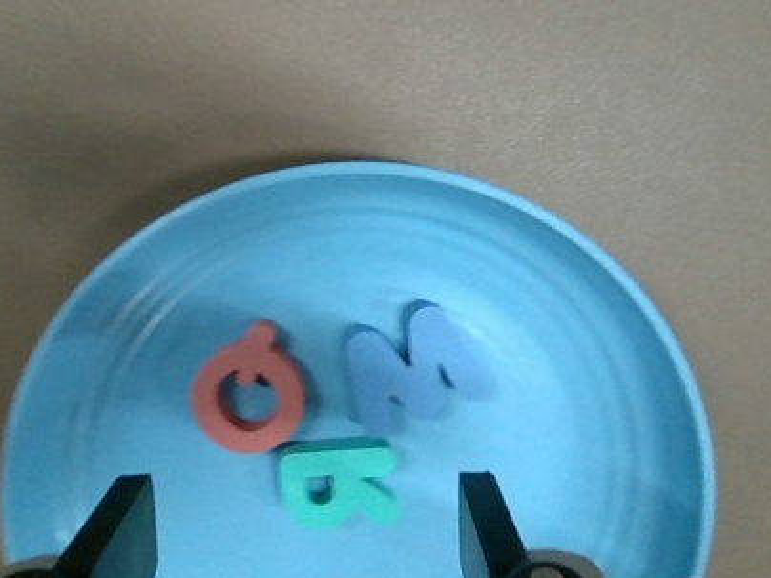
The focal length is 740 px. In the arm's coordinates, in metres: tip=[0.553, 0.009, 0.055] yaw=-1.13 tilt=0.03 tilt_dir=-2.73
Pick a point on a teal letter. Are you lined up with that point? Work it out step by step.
Teal letter: at (327, 485)
Going straight down, the gripper lands at: (316, 408)
Gap right in the picture: about 0.002 m
Gap up in the picture: about -0.023 m
Picture right, in the arm's axes = (cos(yaw), sin(yaw)) = (cos(-1.13), sin(-1.13)) = (0.427, -0.904)
Picture up, in the arm's axes = (-sin(yaw), cos(yaw)) = (0.904, 0.427)
Move = gap right * picture right + gap up * picture up = 0.002 * (0.427, -0.904) + (-0.023) * (0.904, 0.427) = (-0.020, -0.012) m
Goal = tip + move = (0.553, 0.009) + (-0.020, -0.012) = (0.533, -0.003) m
Distance to move = sqrt((-0.020)^2 + (-0.012)^2) = 0.023 m
Lined up (within 0.02 m)? 0.023 >= 0.02, so no
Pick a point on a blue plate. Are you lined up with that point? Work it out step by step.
Blue plate: at (590, 430)
Going straight down, the gripper lands at: (316, 408)
Gap right in the picture: about 0.079 m
Gap up in the picture: about -0.008 m
Picture right, in the arm's axes = (cos(yaw), sin(yaw)) = (cos(-1.13), sin(-1.13)) = (0.427, -0.904)
Picture up, in the arm's axes = (-sin(yaw), cos(yaw)) = (0.904, 0.427)
Move = gap right * picture right + gap up * picture up = 0.079 * (0.427, -0.904) + (-0.008) * (0.904, 0.427) = (0.027, -0.075) m
Goal = tip + move = (0.553, 0.009) + (0.027, -0.075) = (0.580, -0.066) m
Distance to move = sqrt(0.027^2 + (-0.075)^2) = 0.080 m
Lined up (within 0.02 m)? 0.080 >= 0.02, so no
